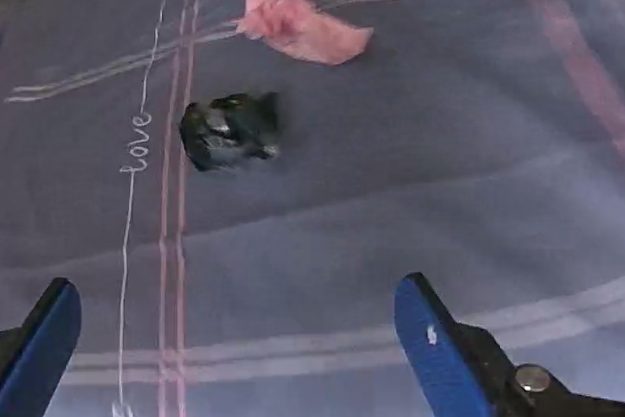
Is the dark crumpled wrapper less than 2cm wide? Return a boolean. False
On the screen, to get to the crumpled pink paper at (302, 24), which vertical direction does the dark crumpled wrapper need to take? Up.
